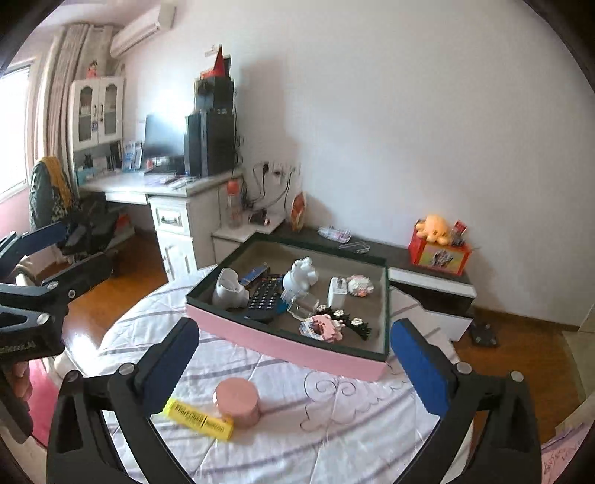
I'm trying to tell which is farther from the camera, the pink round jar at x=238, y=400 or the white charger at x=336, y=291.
The white charger.
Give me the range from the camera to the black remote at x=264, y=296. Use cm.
34.9 centimeters.
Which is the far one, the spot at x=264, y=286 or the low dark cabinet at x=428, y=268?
The low dark cabinet at x=428, y=268.
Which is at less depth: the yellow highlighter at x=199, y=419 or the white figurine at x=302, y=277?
The yellow highlighter.
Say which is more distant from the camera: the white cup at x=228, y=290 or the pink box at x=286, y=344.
The white cup.
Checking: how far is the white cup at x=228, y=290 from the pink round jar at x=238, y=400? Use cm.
16.9 centimeters.
